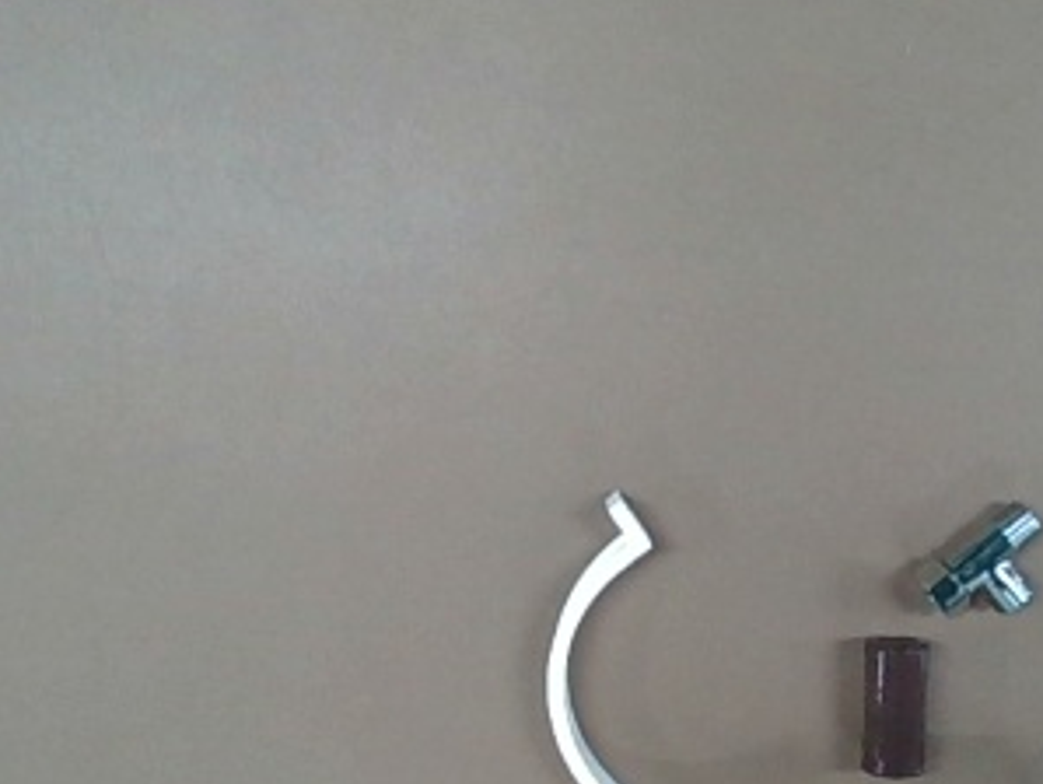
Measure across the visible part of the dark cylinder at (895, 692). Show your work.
True size: about 6.2 cm
Edges: (893, 775), (897, 639)
Size in the image = sqrt((897 - 893)^2 + (775 - 639)^2) = 136 px
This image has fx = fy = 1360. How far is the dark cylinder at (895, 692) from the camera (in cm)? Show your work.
Depth = focal length * true size / size in the image = 1360 * 6.2 / 136 = 62.0 cm
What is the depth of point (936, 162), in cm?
59.6
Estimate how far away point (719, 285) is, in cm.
60.8
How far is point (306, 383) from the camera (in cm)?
62.2
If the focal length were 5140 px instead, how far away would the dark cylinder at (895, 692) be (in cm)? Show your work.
Depth = focal length * true size / size in the image = 5140 * 6.2 / 136 = 234.3 cm
